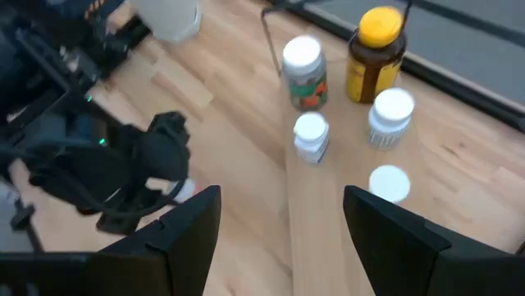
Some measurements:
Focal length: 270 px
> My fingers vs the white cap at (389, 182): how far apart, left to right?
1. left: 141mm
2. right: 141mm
2
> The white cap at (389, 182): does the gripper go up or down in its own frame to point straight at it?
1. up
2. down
2
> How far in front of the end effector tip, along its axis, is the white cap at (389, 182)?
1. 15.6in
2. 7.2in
2
